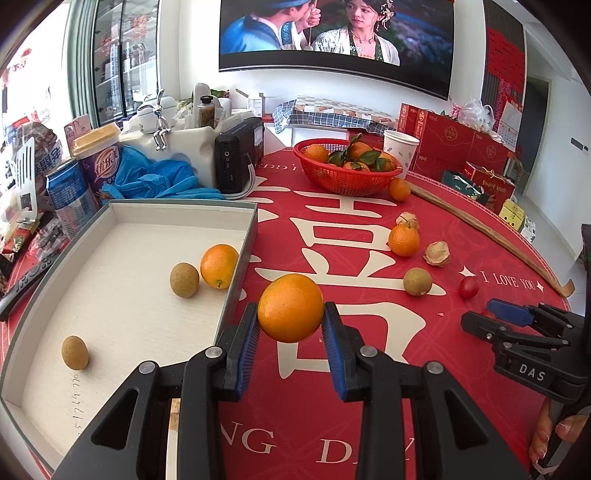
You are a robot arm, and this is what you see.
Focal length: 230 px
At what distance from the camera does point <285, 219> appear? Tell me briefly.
I'd say 263 mm.

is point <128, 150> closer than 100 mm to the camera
No.

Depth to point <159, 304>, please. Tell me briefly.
Roughly 164 mm from the viewpoint.

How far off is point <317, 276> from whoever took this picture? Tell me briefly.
Its depth is about 201 mm.

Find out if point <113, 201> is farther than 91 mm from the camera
Yes.

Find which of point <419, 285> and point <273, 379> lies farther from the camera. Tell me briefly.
Point <419, 285> is the more distant one.

